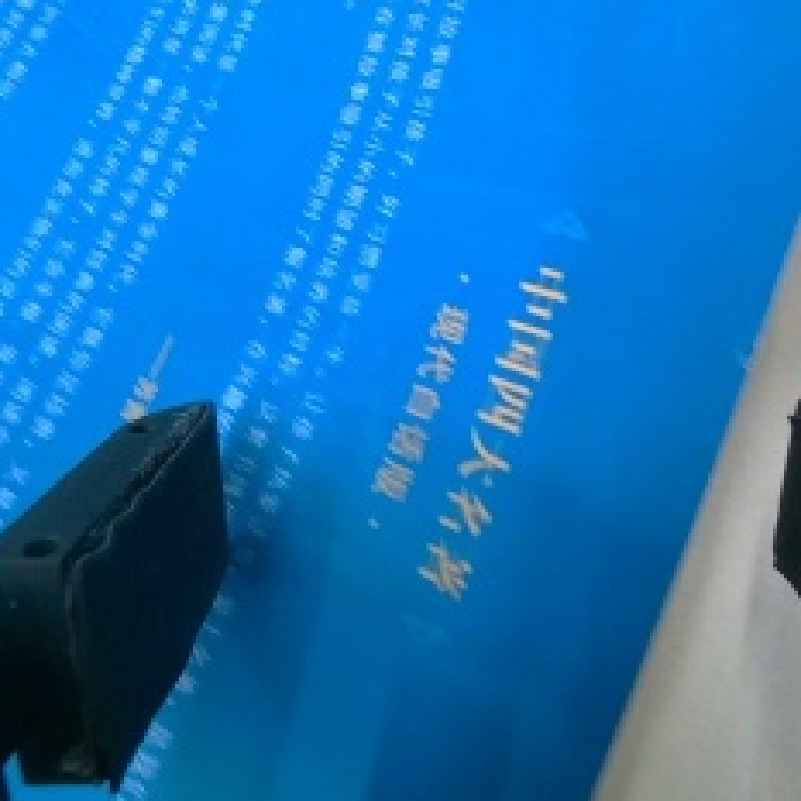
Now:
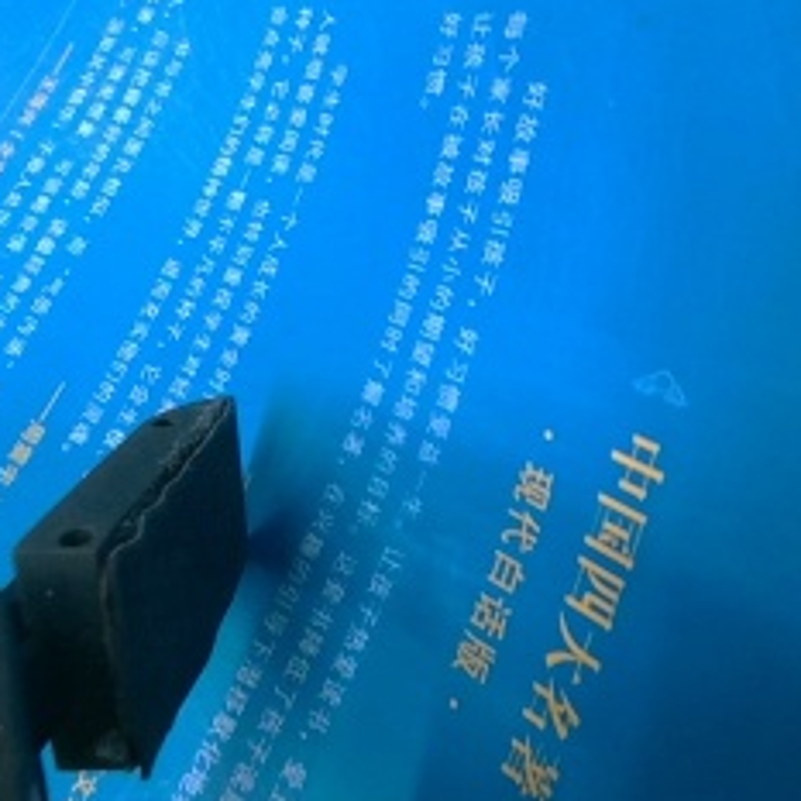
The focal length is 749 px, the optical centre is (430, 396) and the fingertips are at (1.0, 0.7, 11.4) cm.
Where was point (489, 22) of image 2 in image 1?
out of view
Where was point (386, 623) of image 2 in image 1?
[308, 461]
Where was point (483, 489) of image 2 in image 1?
[401, 331]
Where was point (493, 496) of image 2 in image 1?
[411, 336]
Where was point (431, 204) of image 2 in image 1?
[355, 91]
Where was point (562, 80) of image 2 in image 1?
out of view
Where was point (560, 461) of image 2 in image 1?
[474, 299]
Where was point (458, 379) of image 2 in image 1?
[379, 240]
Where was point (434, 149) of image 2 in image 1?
[359, 44]
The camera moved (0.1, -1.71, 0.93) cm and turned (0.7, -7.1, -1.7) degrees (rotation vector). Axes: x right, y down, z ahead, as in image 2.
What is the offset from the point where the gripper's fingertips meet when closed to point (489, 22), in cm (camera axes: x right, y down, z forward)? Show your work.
Match in image 1: out of view, so can't triangulate
Depth ≈ 10.1 cm
Right of the camera = (x - centre x) * depth / focal length = (489 - 430) * 10.1 / 749 = 0.8 cm
Down from the camera = (y - centre y) * depth / focal length = (22 - 396) * 10.1 / 749 = -5.0 cm
Offset = (right, down, depth) - fingertips = (0.8, -5.0, 10.1) - (1.0, 0.7, 11.4) = (-0.2, -5.7, -1.3) cm
Between the fingers? no
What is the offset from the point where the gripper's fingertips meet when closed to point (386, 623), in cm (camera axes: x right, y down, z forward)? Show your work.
Match in image 1: (308, 461)
Lens distortion: small
With the camera's turn undone = (308, 461) rotated by (-0.7, 7.1, 1.7) degrees = (400, 467)
Disparity in y = 467 - 623 = -156 px
Pixels from centre = 467 - 396 = 71 px
Depth = (focal length * move down - pixels from centre * move ahead) / disparity = (749 * (-1.71) - 71 * 0.93) / (-156) = (-1280.79 - 66.03) / (-156) = -1346.82 / (-156) = 8.6 cm
Right of the camera = (x - centre x) * depth / focal length = (386 - 430) * 8.6 / 749 = -0.5 cm
Down from the camera = (y - centre y) * depth / focal length = (623 - 396) * 8.6 / 749 = 2.6 cm
Offset = (right, down, depth) - fingertips = (-0.5, 2.6, 8.6) - (1.0, 0.7, 11.4) = (-1.5, 1.9, -2.8) cm
Between the fingers? maybe
